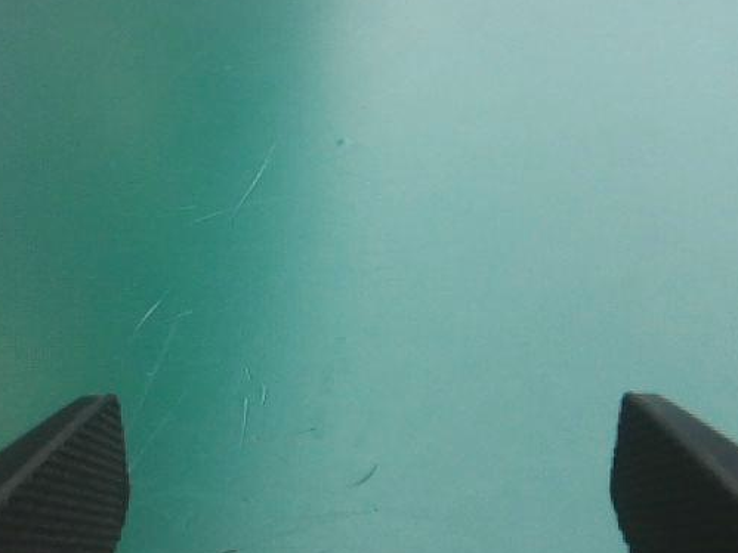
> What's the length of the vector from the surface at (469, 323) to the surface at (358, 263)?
4.9 centimetres
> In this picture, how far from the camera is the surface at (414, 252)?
27.9 centimetres
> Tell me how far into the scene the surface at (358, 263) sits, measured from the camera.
27.7 centimetres
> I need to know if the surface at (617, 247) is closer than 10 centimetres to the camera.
No
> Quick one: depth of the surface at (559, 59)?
35.3 centimetres
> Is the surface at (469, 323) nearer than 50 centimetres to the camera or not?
Yes
